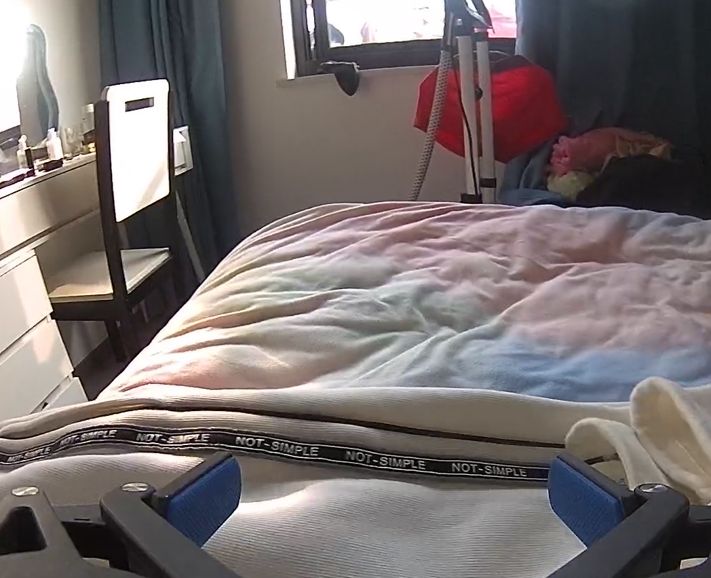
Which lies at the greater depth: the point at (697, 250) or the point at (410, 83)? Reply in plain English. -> In this photo, of the point at (697, 250) and the point at (410, 83), the more distant one is the point at (410, 83).
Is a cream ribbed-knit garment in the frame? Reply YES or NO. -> YES
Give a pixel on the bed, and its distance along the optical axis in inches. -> (528, 300), 18.2 inches
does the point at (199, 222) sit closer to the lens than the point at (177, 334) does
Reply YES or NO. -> NO
